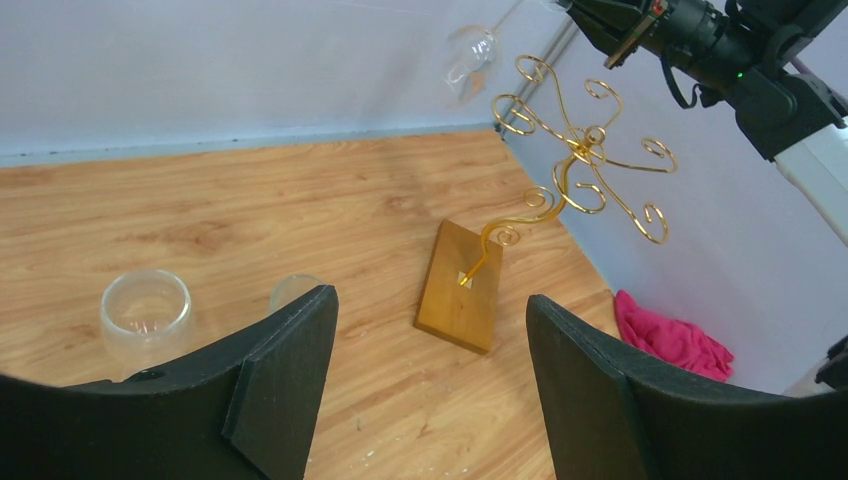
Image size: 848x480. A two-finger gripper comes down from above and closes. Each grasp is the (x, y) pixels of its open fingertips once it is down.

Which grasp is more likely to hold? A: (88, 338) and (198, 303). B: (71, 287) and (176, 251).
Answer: A

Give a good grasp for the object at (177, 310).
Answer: [[84, 331], [203, 307]]

